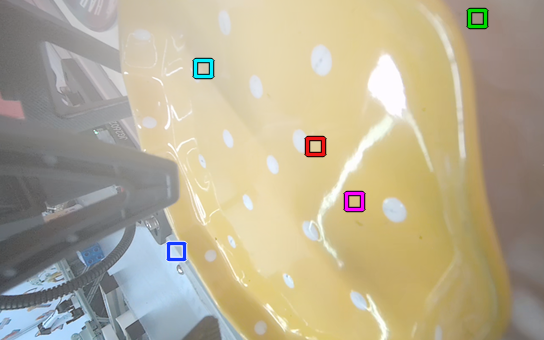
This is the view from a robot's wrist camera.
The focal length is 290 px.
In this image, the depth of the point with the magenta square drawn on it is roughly 95 mm.
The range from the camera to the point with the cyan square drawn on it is 139 mm.
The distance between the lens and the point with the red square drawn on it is 101 mm.
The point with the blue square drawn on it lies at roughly 300 mm from the camera.
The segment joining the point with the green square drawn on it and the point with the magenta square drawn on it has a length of 60 mm.
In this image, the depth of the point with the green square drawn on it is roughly 59 mm.
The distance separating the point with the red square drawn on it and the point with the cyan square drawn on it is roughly 69 mm.
